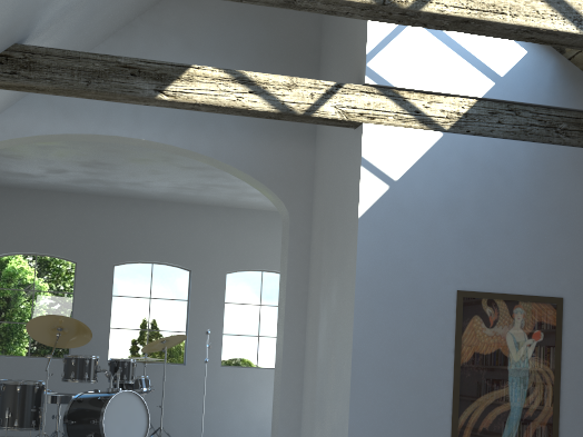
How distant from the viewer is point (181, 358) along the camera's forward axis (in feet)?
40.2

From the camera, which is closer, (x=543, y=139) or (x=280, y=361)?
(x=543, y=139)

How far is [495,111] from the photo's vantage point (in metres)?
6.42

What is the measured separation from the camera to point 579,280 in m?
6.38

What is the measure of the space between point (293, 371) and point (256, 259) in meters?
5.36

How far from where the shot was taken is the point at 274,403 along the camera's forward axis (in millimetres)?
7334

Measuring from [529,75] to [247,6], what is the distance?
7.26 ft

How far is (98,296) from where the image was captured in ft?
39.4

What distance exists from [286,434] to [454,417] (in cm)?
152

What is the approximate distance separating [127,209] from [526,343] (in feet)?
23.0

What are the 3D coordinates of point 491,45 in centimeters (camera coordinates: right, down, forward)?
(130, -113, 645)

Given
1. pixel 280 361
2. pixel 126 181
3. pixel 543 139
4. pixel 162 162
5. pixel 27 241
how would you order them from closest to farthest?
pixel 543 139
pixel 280 361
pixel 162 162
pixel 126 181
pixel 27 241

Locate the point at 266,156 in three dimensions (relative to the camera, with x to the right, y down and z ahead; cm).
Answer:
(-18, -46, 735)

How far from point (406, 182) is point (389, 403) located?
138 cm

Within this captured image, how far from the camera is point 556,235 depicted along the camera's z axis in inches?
251

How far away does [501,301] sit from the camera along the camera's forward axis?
20.5 feet

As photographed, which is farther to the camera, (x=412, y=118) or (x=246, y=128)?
(x=246, y=128)

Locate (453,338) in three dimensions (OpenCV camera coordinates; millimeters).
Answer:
(1020, 756, 6147)

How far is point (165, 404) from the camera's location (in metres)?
12.0

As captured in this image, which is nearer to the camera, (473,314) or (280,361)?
(473,314)

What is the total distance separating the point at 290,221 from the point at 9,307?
18.9 feet

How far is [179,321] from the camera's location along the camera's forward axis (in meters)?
12.3

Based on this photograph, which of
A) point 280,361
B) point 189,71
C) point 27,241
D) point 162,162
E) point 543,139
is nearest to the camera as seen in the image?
point 189,71
